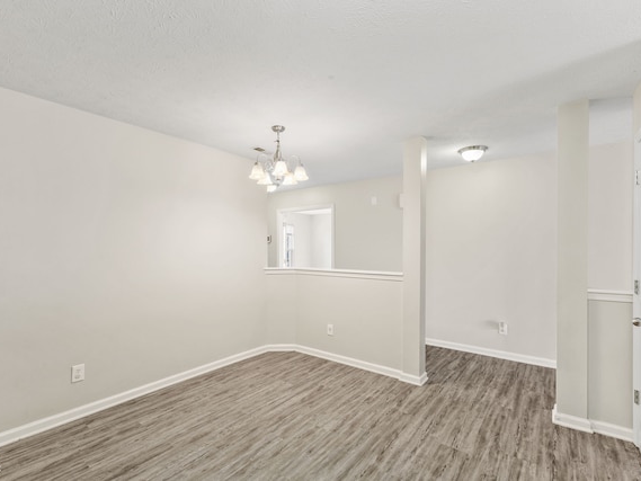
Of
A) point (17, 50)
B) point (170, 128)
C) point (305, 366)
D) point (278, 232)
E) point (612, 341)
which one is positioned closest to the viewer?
point (17, 50)

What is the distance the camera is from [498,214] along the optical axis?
423 cm

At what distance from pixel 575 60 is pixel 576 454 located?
8.15ft

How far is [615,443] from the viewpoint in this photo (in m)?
2.38

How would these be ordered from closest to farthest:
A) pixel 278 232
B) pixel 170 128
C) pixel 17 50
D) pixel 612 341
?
pixel 17 50
pixel 612 341
pixel 170 128
pixel 278 232

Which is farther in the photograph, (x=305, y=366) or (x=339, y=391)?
(x=305, y=366)

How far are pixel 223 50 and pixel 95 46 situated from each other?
0.70m

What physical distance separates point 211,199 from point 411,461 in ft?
9.71

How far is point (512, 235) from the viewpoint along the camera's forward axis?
4.15m

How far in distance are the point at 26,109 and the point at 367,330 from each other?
11.8 feet

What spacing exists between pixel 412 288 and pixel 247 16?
2.73 metres

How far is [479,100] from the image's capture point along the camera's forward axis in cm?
255

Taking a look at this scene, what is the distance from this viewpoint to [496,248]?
4.25 m

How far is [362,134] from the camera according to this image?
10.7 feet

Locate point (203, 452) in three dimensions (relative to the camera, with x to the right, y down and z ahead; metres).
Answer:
(-0.78, 1.40, 2.18)

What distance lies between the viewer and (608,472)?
2073 millimetres

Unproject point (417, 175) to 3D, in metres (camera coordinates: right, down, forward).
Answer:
(0.97, -0.66, 3.39)

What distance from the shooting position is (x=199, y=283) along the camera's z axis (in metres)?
3.48

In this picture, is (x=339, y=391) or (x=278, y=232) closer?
(x=339, y=391)

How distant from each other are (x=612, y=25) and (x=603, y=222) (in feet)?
8.72

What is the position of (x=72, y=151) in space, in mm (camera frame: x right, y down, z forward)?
(-1962, -704, 2567)

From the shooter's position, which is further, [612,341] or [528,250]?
[528,250]

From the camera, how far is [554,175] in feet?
12.8
